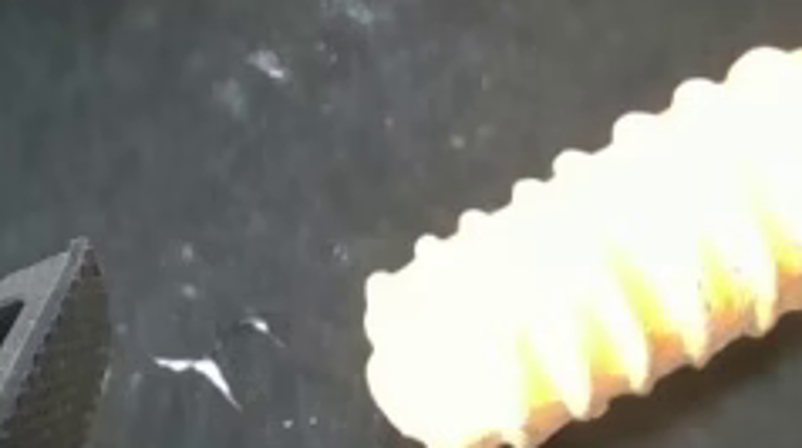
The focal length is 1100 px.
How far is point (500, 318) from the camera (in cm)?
25.2
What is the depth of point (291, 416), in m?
0.291
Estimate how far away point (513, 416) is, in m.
0.253
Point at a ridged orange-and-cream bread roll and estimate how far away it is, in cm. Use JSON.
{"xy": [685, 230], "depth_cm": 25.6}
